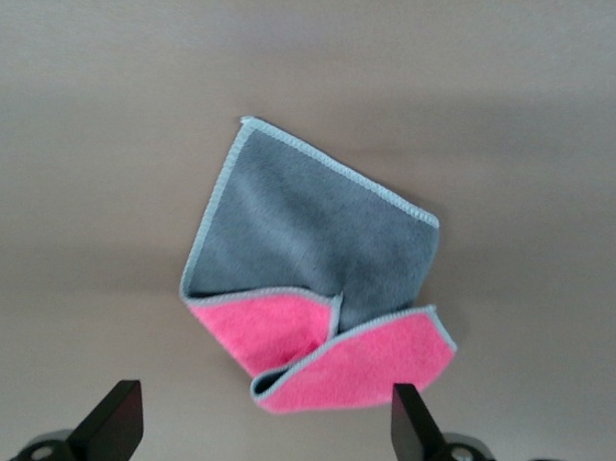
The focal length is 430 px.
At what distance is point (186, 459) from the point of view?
0.344m

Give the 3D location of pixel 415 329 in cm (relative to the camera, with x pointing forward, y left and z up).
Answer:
(27.1, -6.9, -6.4)

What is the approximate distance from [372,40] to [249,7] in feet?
0.226

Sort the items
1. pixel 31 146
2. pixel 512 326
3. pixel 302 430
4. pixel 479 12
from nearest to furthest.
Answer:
pixel 479 12 < pixel 31 146 < pixel 512 326 < pixel 302 430

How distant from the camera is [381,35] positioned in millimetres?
234

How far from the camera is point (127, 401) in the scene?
135mm

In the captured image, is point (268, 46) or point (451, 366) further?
point (451, 366)

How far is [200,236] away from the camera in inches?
10.71

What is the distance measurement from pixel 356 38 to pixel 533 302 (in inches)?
8.31

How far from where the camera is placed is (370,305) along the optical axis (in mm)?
274

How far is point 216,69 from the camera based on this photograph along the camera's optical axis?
0.783 ft

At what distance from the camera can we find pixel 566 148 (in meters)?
0.258

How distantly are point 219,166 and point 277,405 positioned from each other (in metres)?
0.168

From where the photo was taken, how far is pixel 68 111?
0.245 meters

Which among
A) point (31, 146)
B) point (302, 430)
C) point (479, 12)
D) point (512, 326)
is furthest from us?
point (302, 430)

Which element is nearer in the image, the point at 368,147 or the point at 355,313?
the point at 368,147

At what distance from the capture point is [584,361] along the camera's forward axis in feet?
1.029

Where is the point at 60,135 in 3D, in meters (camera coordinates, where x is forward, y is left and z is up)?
(0.250, 0.147, 0.057)

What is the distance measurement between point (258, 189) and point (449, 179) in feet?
0.386

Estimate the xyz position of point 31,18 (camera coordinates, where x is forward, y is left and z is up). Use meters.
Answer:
(0.227, 0.150, 0.115)

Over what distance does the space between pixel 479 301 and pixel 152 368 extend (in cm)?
24.1

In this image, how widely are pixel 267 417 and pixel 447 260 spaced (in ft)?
0.603
